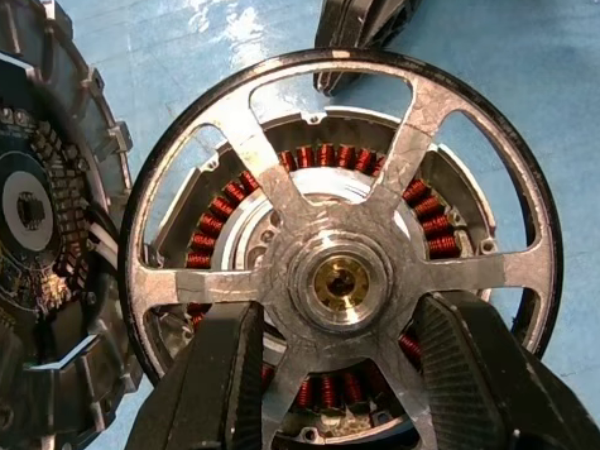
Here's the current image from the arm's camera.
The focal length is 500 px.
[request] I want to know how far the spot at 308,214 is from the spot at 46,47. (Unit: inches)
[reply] I get 2.7 inches.
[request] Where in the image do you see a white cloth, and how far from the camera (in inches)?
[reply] I don't see the white cloth anywhere in the frame.
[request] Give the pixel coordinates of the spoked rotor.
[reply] 339,264
